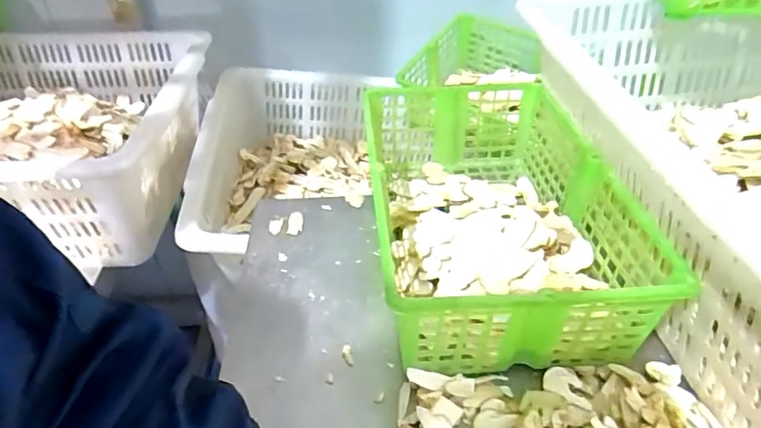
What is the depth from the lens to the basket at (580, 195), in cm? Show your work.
Opposite edges: (383, 283), (699, 283)
Actual size parallel to the image plane ≈ 31.2 cm
Size in pixels = 699 − 383 = 316 px
Focal length ≈ 510 px
Depth = focal length × actual size / size in pixels = 510 × 31.2 / 316 = 50.4 cm
